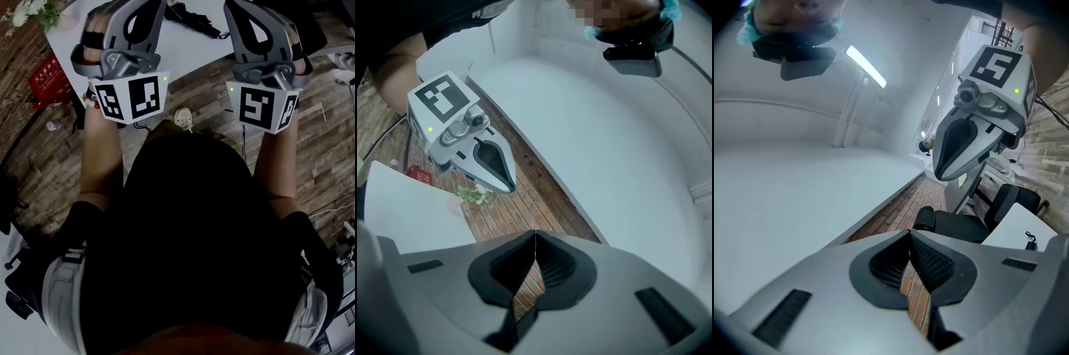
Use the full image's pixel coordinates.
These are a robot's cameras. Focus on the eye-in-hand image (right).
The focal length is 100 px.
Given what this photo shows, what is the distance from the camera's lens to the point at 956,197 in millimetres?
1163

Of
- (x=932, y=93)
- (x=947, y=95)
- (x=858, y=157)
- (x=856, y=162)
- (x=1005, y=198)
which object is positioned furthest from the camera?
(x=947, y=95)

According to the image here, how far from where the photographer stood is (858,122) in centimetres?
212.5

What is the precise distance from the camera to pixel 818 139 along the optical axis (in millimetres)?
1566

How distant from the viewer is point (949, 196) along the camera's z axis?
1475 mm

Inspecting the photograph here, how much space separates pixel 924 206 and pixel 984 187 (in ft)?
5.537

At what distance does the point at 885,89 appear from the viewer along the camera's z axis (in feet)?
7.319

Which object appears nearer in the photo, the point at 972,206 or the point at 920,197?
the point at 920,197

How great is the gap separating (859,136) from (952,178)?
99.67 inches

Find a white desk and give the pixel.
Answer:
(1015,221)

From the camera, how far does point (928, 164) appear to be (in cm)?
289.5

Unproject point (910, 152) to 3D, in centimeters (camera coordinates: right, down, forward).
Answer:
(50.5, -69.4, 285.8)

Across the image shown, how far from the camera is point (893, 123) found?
2825 millimetres

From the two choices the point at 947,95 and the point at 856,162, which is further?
the point at 947,95

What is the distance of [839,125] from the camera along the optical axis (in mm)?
1568

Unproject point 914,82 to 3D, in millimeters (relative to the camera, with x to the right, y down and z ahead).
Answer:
(557, -2675, 2311)

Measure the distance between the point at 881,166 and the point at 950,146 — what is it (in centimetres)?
144.5

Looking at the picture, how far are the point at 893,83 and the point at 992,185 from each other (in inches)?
134.72
